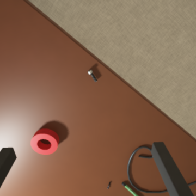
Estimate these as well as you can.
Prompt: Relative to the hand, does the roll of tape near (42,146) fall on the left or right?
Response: left

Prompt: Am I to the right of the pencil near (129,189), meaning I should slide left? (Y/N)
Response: N

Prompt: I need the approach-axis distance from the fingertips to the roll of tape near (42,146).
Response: 18.4 centimeters

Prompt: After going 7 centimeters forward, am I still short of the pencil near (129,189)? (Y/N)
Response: Y

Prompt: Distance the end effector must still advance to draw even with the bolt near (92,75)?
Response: 19.4 centimeters

